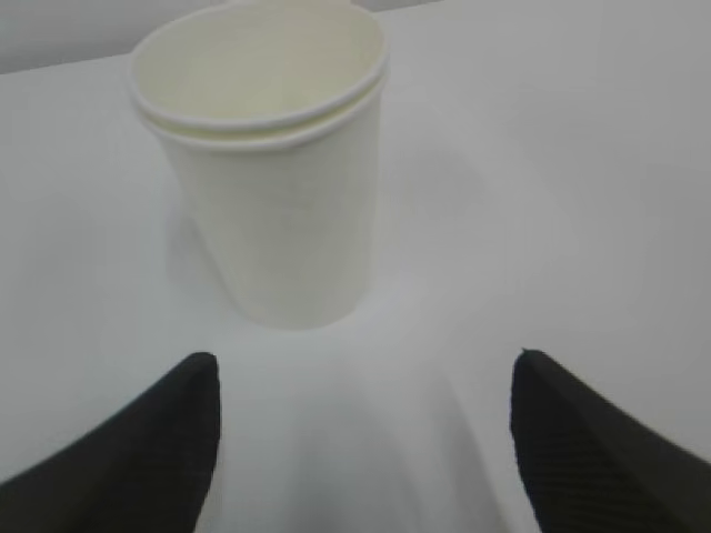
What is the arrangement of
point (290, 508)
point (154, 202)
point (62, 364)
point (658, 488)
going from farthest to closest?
point (154, 202)
point (62, 364)
point (290, 508)
point (658, 488)

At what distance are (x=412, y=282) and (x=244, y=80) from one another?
8.9cm

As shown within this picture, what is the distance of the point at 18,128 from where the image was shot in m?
0.29

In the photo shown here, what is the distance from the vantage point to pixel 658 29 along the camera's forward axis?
1.084 feet

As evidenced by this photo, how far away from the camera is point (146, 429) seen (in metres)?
0.09

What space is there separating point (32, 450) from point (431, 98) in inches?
9.16

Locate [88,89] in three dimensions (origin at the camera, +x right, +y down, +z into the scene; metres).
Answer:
(-0.155, -0.093, 0.321)

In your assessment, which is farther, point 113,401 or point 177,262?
point 177,262

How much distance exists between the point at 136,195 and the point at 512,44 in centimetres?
23.2

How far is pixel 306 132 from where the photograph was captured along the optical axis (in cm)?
12.5

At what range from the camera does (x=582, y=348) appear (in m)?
0.17

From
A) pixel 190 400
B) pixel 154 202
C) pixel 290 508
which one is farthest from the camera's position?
pixel 154 202

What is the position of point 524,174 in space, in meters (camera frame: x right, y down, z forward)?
(0.073, -0.032, 0.237)

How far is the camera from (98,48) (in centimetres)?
37.2

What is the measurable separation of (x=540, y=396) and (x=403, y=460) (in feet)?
0.20

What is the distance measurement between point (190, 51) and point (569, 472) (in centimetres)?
14.4

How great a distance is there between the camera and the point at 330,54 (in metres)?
0.17

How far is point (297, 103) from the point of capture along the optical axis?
0.593 feet

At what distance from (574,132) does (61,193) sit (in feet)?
0.78

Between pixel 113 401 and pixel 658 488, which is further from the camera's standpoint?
pixel 113 401

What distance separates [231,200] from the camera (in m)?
0.14

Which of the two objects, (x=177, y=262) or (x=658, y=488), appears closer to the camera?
(x=658, y=488)

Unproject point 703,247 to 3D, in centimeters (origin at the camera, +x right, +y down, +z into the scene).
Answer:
(12.6, -0.1, 19.9)
